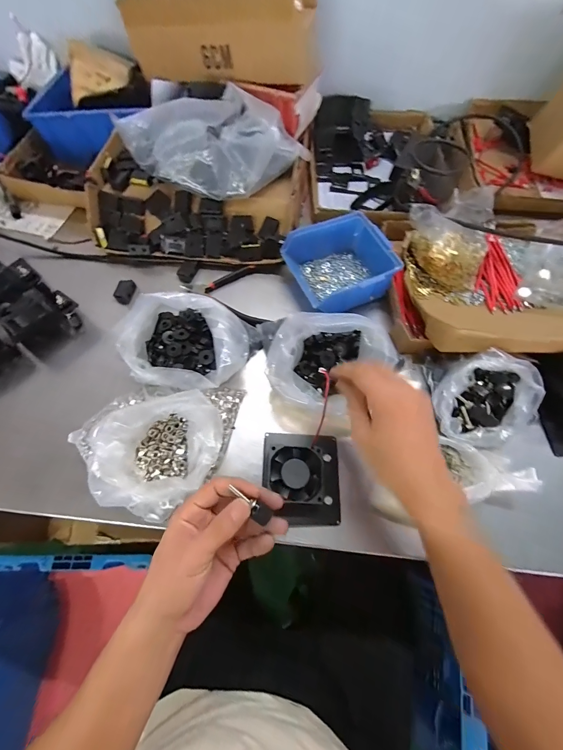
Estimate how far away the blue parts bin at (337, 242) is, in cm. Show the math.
Endpoints: (297, 284), (387, 239)
Physical span: about 14.9 cm
Span in the image = sqrt((387 - 297)^2 + (284 - 239)^2) = 101 px
Focal length: about 310 px
Distance from the camera = focal length * physical span / span in the image = 310 * 14.9 / 101 = 45.7 cm
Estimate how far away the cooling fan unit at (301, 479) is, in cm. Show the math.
Endpoints: (298, 434), (298, 527)
Physical span: about 10.3 cm
Span in the image = 527 - 434 = 93 px
Distance from the camera = focal length * physical span / span in the image = 310 * 10.3 / 93 = 34.3 cm
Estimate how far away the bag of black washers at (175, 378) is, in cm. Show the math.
Endpoints: (116, 340), (250, 340)
Physical span: about 16.4 cm
Span in the image = 250 - 116 = 134 px
Distance from the camera = focal length * physical span / span in the image = 310 * 16.4 / 134 = 37.9 cm
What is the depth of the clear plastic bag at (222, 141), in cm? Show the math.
Endpoints: (136, 164), (282, 119)
Physical span: about 21.9 cm
Span in the image = sqrt((282 - 136)^2 + (164 - 119)^2) = 153 px
Distance from the camera = focal length * physical span / span in the image = 310 * 21.9 / 153 = 44.4 cm
